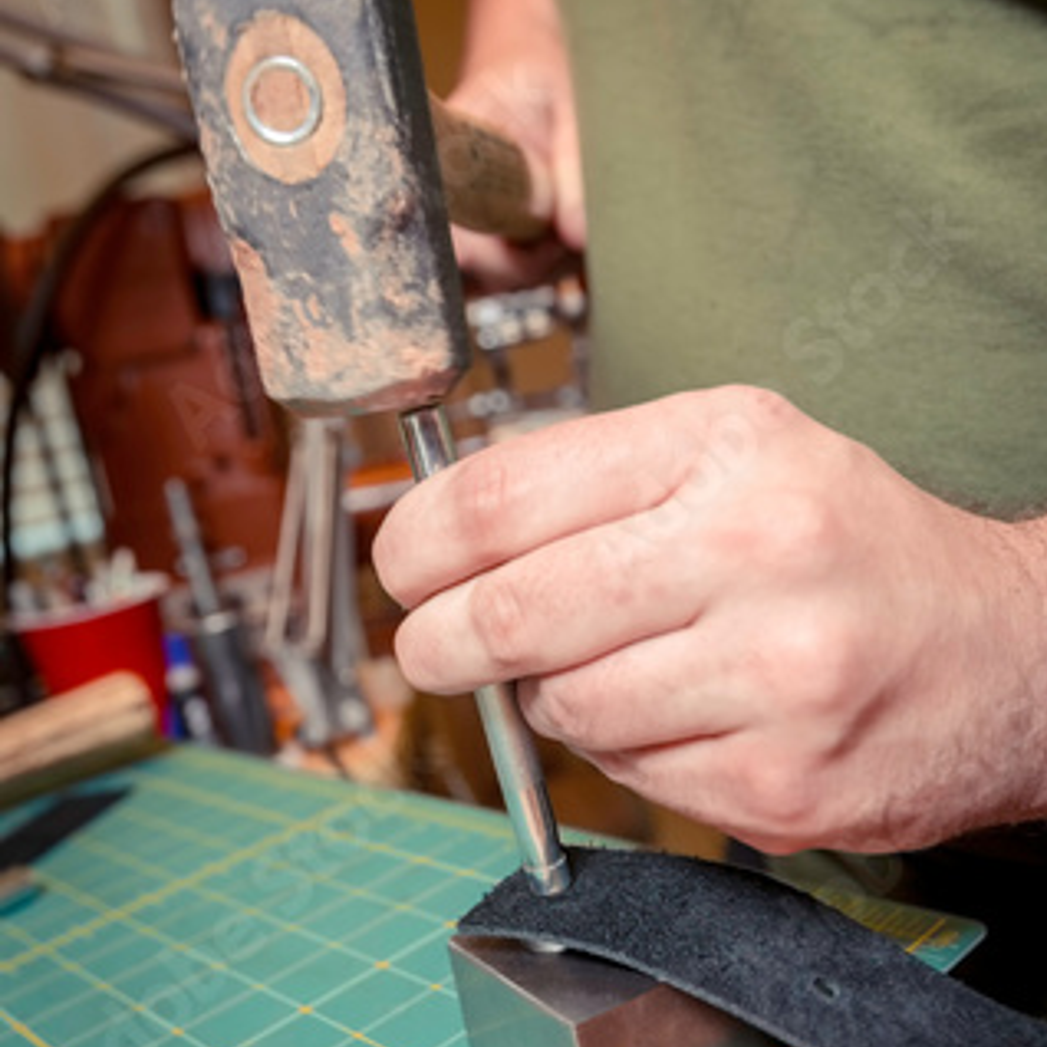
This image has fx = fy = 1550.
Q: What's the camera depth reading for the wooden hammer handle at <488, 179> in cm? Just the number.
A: 33.0
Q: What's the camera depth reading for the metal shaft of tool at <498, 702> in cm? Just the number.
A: 25.7
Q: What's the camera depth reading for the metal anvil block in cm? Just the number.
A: 25.1
